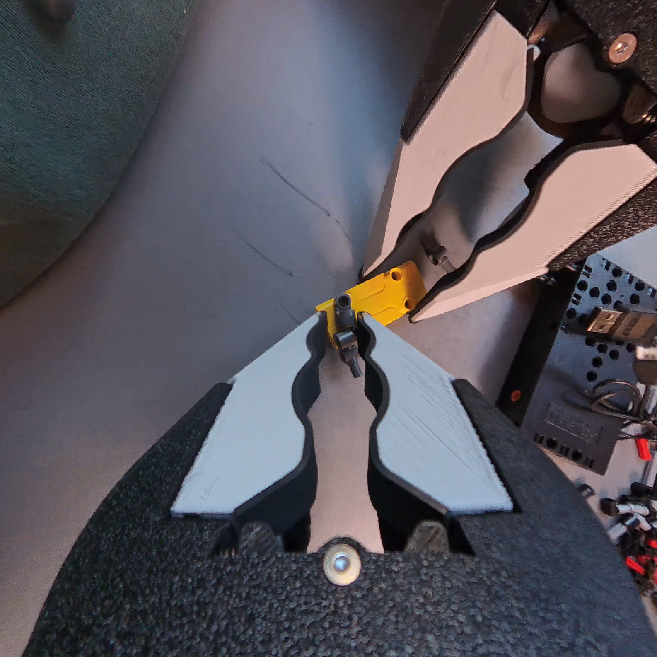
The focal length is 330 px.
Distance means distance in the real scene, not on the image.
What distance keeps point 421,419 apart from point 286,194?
136mm

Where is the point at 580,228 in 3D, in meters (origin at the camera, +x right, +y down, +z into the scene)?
(0.089, -0.034, 0.114)

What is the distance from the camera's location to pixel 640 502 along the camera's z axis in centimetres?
18.3

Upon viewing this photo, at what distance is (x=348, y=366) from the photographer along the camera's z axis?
0.160 metres

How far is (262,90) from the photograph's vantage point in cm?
17.6

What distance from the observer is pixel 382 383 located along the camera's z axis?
95 mm

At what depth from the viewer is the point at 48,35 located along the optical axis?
11.6 centimetres

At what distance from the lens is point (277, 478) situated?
0.067 m

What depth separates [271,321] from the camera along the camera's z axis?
0.168 metres

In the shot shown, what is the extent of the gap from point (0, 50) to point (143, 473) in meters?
0.127

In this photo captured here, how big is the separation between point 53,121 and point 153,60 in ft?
0.165

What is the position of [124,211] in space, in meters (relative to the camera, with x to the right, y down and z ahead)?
(-0.092, -0.052, 0.162)

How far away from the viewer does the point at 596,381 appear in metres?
0.162

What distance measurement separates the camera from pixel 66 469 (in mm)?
150

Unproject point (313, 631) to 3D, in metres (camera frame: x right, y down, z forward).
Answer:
(-0.002, 0.041, 0.042)

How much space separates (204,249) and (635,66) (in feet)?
0.535

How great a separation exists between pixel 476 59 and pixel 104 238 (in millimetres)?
162

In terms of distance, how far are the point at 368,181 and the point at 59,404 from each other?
0.180 m
